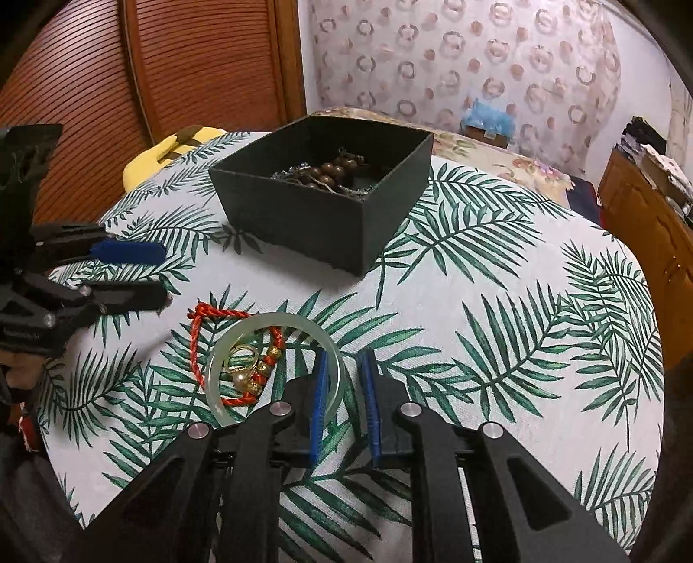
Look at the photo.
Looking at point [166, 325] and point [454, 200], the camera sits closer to point [166, 325].
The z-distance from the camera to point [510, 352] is 5.0 inches.
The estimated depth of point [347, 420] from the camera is 4.5 inches.
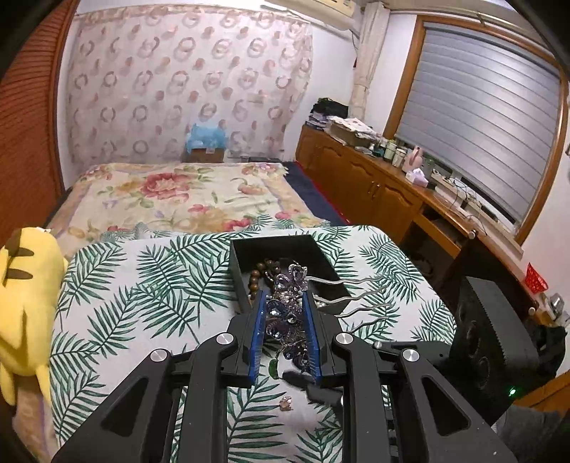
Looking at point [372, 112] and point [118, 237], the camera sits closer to point [118, 237].
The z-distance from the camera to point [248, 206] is 39.8 inches.
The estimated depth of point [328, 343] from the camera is 3.1 inches.
